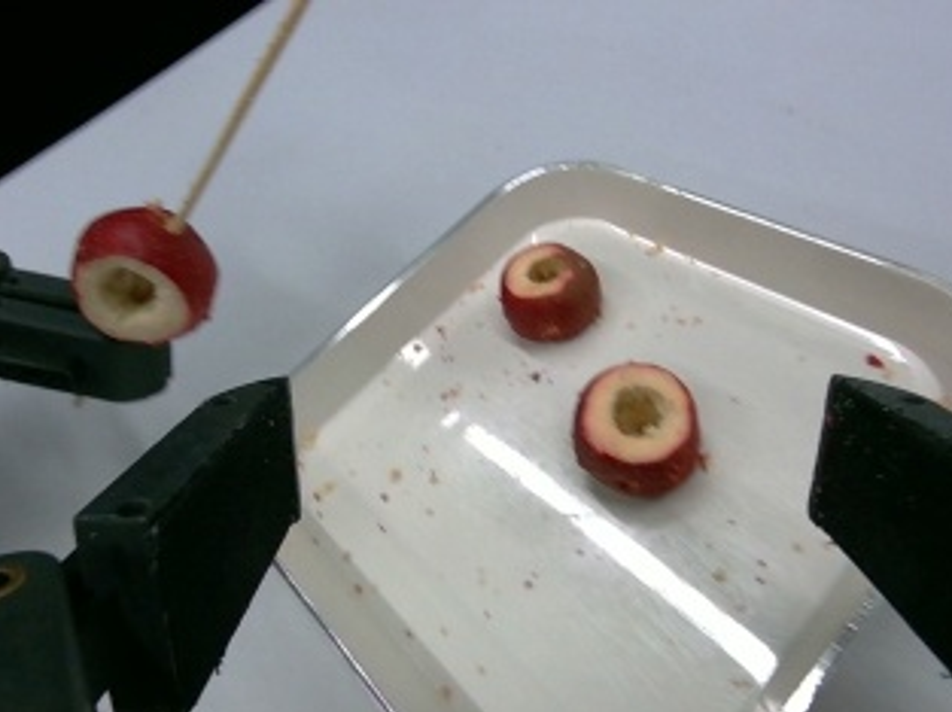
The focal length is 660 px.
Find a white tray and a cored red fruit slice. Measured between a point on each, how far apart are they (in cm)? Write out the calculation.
White tray: pixel (533, 600), depth ~ 15.2 cm
Cored red fruit slice: pixel (637, 433), depth ~ 15.0 cm
Difference in the image plane ~ 4.5 cm
Depth difference = 15.2 - 15.0 = 0.2 cm
Straight-line distance = sqrt(difference in the image plane**2 + depth difference**2) = sqrt(4.5**2 + 0.2**2) = 4.5 cm
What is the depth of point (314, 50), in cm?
39.0
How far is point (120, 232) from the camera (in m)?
0.139
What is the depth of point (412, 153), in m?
0.286
